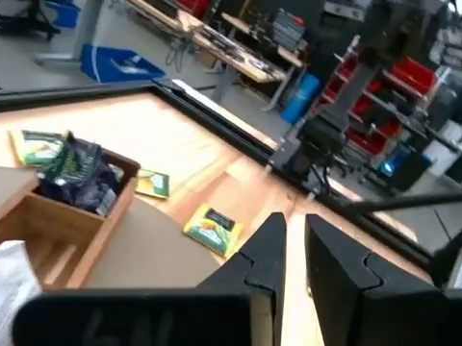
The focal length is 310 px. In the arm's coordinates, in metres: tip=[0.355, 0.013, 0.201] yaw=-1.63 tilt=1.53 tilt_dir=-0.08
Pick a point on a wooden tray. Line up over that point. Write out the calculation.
Wooden tray: at (66, 234)
Going straight down, the gripper lands: below the image
Error right in the image ≈ -0.113 m
Error up in the image ≈ 0.140 m
Image right, in the arm's axes = (cos(yaw), sin(yaw)) = (cos(-1.63), sin(-1.63)) = (-0.059, -0.998)
Image up, in the arm's axes = (-sin(yaw), cos(yaw)) = (0.998, -0.059)
Move = error right × image right + error up × image up = -0.113 × (-0.059, -0.998) + 0.140 × (0.998, -0.059) = (0.146, 0.105) m
Goal = tip + move = (0.355, 0.013) + (0.146, 0.105) = (0.501, 0.118) m
Length of the move = √(0.146² + 0.105²) = 0.180 m
Already lined up (within 0.02 m)? 0.180 ≥ 0.02, so no
